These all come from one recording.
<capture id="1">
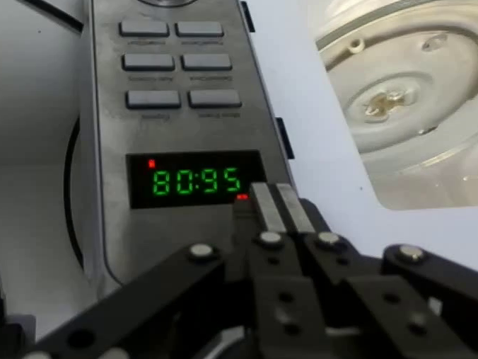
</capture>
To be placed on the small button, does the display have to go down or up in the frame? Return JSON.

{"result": "up"}

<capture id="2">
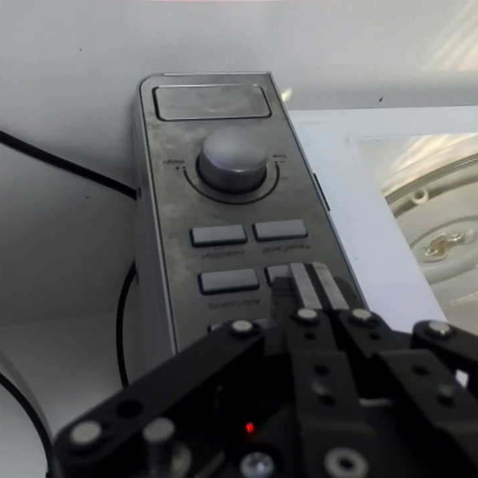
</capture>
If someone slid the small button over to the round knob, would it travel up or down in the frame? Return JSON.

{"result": "up"}

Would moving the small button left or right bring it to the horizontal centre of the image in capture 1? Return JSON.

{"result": "right"}

